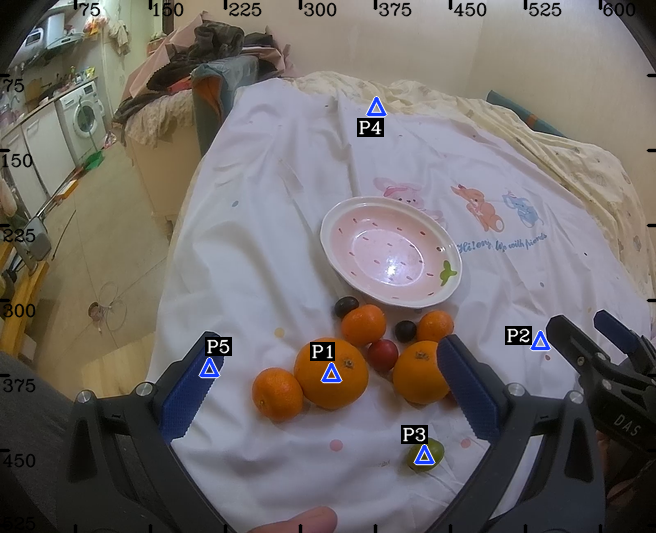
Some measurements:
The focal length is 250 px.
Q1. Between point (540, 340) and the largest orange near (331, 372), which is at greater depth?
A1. point (540, 340)

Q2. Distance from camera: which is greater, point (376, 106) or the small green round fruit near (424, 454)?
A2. point (376, 106)

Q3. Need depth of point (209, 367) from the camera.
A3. approx. 8.9 centimeters

